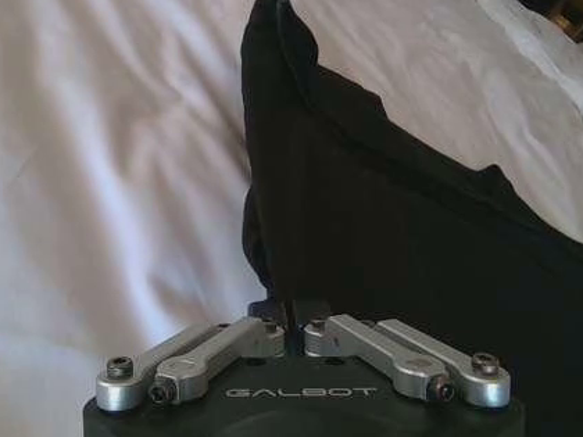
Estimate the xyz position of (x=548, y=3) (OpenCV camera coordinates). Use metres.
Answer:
(1.617, -1.355, 3.457)

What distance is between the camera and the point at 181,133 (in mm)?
321

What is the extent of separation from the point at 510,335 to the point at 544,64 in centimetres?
113.3

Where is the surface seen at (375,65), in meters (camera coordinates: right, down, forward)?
(0.095, -0.174, 0.620)

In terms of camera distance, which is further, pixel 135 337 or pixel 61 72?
pixel 61 72

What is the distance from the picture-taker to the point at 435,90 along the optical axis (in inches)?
27.04

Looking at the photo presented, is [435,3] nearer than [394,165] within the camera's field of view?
No

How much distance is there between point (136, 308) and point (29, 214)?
0.06 m

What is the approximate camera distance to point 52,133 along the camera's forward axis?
0.859 ft

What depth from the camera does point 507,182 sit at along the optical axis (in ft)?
1.89

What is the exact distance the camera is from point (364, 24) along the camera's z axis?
0.71 m

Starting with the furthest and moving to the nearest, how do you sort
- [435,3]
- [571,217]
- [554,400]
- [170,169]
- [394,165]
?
[435,3], [571,217], [394,165], [554,400], [170,169]

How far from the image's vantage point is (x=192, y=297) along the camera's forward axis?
0.24 metres

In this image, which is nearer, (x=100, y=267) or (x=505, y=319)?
(x=100, y=267)

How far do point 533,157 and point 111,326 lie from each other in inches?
26.24

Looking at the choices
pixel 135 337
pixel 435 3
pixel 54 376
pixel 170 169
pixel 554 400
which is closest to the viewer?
pixel 54 376

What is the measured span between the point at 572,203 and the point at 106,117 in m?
0.61

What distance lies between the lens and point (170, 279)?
0.804 feet

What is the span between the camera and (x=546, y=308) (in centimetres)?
41.7

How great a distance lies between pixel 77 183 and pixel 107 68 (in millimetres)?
111

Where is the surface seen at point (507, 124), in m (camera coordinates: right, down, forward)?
(0.296, -0.131, 0.765)

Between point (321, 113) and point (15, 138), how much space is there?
0.23 meters

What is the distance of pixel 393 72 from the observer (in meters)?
0.64
